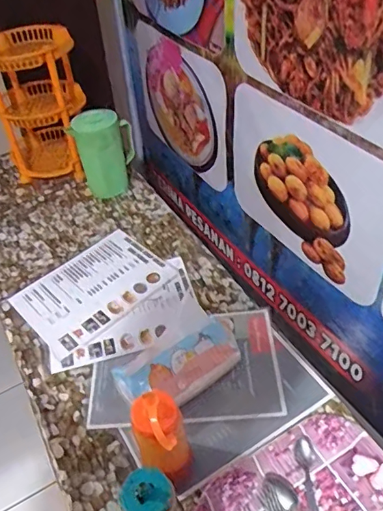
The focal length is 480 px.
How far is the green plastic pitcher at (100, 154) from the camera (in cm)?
119.6
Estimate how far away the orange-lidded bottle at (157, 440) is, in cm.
64.6
